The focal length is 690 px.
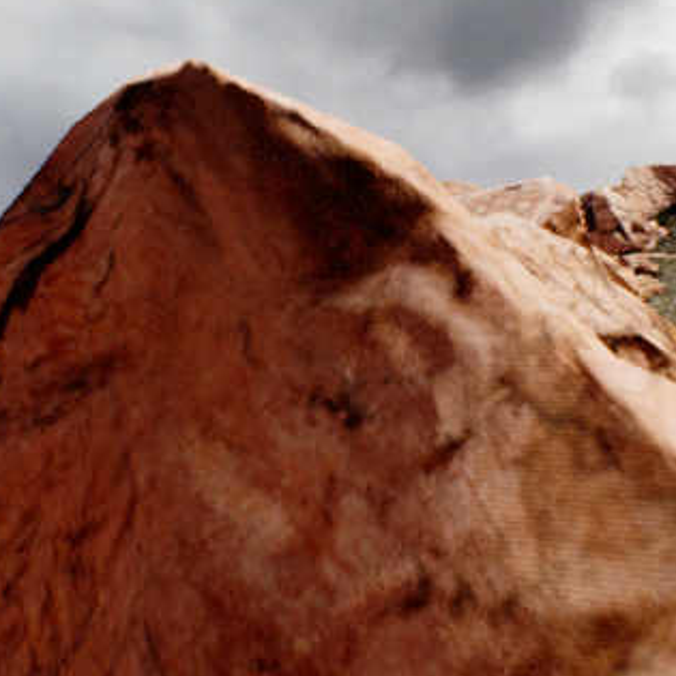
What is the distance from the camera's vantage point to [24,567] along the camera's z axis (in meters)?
6.80

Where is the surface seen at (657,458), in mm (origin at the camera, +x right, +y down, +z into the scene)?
(1946, 713, 4160)

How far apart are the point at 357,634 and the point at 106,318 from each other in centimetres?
366

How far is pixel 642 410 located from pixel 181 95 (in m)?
4.78

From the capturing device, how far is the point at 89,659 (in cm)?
580

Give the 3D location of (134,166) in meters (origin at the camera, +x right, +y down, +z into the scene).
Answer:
(-2.00, -1.72, 6.74)

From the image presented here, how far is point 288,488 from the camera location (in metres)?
4.95

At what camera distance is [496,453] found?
14.6 ft

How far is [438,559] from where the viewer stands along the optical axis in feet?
14.6

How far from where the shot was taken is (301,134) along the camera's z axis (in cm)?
554

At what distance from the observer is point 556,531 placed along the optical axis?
167 inches

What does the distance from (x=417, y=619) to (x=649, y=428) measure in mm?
1865

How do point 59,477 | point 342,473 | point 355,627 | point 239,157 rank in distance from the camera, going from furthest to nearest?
point 59,477, point 239,157, point 342,473, point 355,627

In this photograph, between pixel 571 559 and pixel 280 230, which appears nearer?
pixel 571 559

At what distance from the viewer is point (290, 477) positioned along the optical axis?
496 centimetres

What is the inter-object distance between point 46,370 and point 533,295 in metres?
4.72

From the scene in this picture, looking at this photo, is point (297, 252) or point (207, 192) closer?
point (297, 252)

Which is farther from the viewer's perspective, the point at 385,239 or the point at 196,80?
the point at 196,80

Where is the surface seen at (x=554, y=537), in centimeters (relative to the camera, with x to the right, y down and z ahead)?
(133, 120, 425)

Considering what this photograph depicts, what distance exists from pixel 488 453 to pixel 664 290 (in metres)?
77.5

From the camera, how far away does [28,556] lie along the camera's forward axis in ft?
22.3

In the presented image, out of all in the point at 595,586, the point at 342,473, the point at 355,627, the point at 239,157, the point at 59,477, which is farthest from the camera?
the point at 59,477

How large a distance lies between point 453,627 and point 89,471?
3.55m
